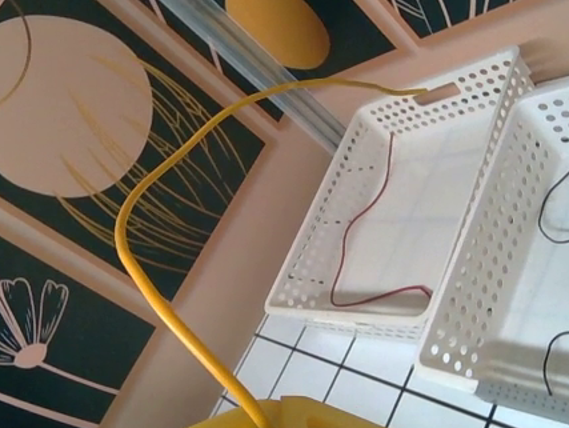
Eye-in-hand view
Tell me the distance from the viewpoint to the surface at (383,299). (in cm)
roughly 62 cm
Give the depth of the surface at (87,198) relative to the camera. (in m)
roughly 0.74 m
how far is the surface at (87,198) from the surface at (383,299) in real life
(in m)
roughly 0.43 m
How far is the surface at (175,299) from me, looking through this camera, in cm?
roughly 80 cm
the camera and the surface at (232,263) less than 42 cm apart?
no
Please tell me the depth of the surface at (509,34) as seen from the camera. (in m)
roughly 0.61 m
